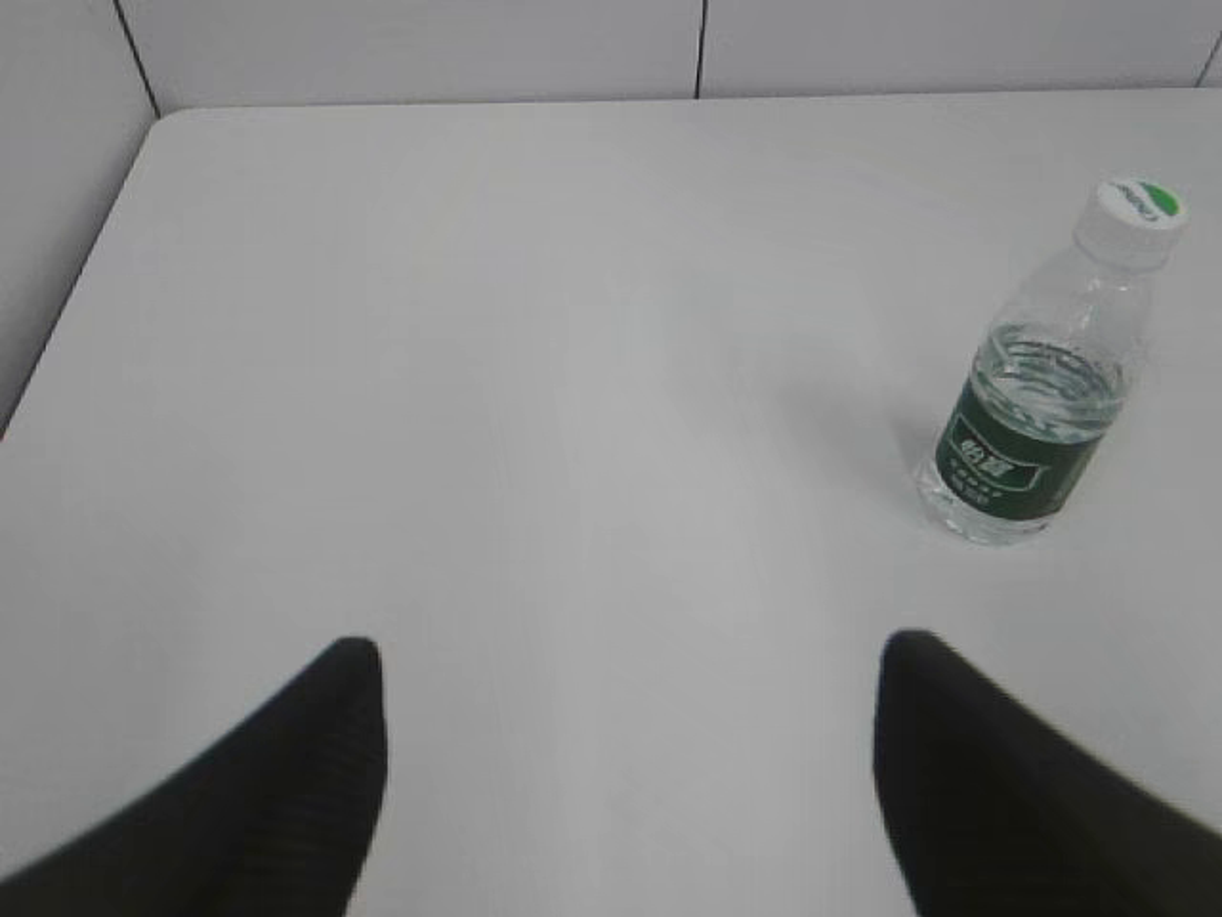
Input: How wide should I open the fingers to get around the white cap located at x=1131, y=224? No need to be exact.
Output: Around 0.03 meters across.
